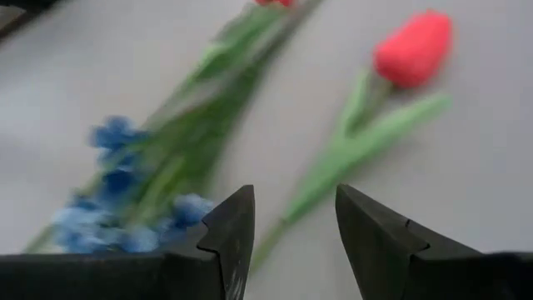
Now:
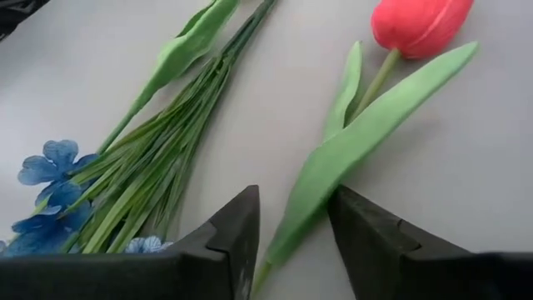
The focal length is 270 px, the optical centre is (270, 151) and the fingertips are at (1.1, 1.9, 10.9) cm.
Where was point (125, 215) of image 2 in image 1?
[175, 178]
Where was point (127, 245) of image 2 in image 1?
[177, 200]
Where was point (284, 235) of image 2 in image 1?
[295, 204]
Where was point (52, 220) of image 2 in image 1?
[118, 177]
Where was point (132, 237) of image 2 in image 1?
[180, 194]
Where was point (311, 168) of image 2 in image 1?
[317, 165]
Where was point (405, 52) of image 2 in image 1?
[396, 84]
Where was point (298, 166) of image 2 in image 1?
[307, 160]
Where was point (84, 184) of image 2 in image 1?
[140, 152]
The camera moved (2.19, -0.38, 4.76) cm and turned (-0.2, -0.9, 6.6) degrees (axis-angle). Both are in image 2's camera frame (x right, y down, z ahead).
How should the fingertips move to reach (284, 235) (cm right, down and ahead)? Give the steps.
Match in image 1: (295, 204)
Lens distortion: small
With the camera's turn undone = (295, 204) rotated by (0.2, 0.9, -6.6) degrees = (305, 200)
Disparity in y = 200 - 235 = -35 px
Pixels from centre = 200 - 151 = 49 px
Depth = (focal length * move down - pixels from centre * move ahead) / disparity = (270 * (-0.38) - 49 * 4.76) / (-35) = (-102.6 - 233.24) / (-35) = -335.84 / (-35) = 9.6 cm
Right of the camera = (x - centre x) * depth / focal length = (284 - 270) * 9.6 / 270 = 0.5 cm
Down from the camera = (y - centre y) * depth / focal length = (235 - 151) * 9.6 / 270 = 3.0 cm
Offset = (right, down, depth) - fingertips = (0.5, 3.0, 9.6) - (1.1, 1.9, 10.9) = (-0.6, 1.1, -1.3) cm
If I closed now, would that point be between the fingertips? yes
